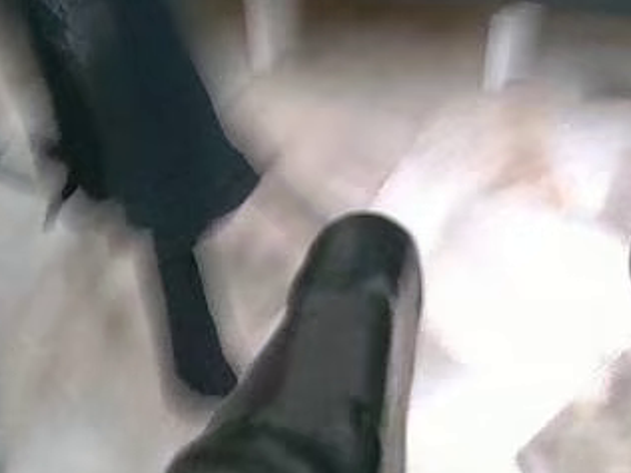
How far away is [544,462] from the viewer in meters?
0.87

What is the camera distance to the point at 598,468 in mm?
861

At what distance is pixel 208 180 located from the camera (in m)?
0.51

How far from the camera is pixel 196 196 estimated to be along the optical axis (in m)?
0.51

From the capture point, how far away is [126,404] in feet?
3.09

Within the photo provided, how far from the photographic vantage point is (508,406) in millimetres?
915

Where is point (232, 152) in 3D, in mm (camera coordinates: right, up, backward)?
(-52, 54, -523)

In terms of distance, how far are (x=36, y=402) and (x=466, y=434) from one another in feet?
1.59

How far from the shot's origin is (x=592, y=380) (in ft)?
3.06

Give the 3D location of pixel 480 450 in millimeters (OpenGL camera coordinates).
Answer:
(183, -236, -883)

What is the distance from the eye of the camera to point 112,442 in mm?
913

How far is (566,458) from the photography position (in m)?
0.87

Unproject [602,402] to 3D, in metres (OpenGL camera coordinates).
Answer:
(0.335, -0.194, -0.912)
